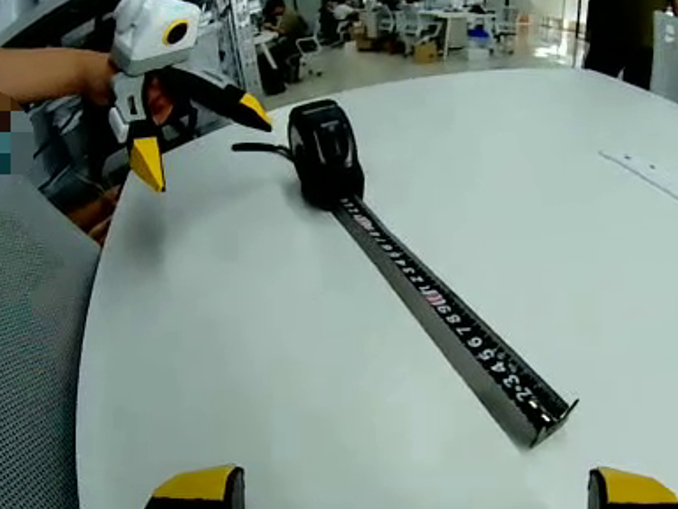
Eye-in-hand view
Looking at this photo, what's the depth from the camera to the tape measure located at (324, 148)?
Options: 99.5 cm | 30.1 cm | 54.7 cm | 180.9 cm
30.1 cm
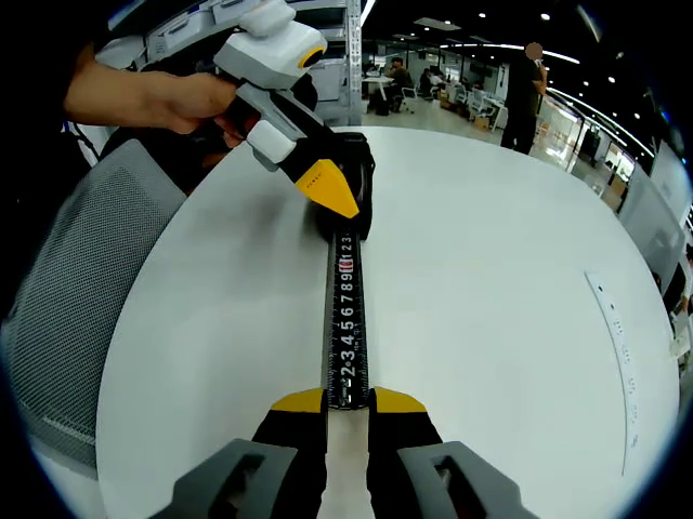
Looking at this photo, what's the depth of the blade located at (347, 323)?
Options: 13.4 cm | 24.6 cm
13.4 cm
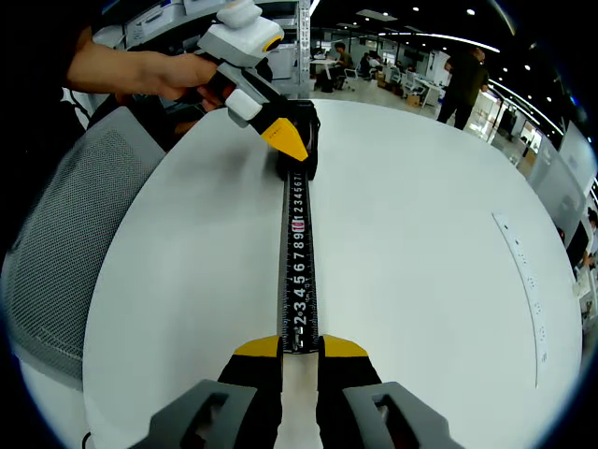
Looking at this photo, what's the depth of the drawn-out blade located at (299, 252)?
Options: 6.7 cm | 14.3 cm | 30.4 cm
14.3 cm
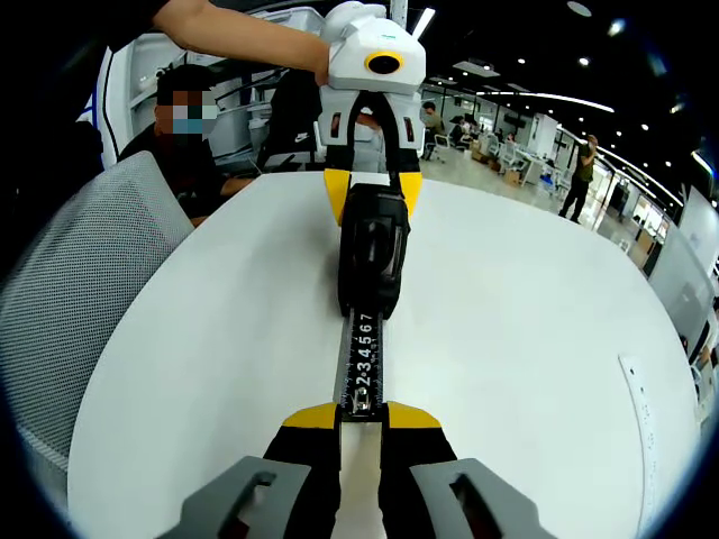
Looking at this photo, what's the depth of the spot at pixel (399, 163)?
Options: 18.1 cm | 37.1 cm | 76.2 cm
18.1 cm
